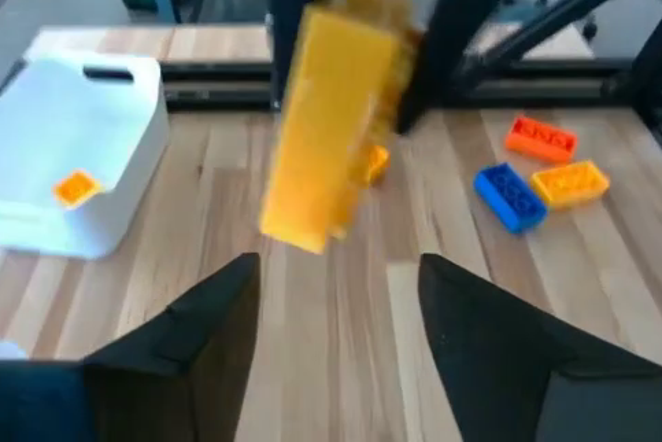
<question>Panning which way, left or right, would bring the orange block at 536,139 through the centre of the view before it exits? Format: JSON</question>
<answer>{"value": "right"}</answer>
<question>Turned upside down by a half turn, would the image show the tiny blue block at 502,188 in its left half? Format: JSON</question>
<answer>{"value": "yes"}</answer>
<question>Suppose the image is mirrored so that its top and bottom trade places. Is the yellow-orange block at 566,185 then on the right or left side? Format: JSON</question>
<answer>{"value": "right"}</answer>
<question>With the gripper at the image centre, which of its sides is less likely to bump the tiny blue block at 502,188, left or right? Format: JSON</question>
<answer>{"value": "left"}</answer>
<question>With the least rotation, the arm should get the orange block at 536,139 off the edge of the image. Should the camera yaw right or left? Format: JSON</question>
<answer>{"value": "left"}</answer>
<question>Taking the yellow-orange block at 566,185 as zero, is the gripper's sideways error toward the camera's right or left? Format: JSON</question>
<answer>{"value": "left"}</answer>
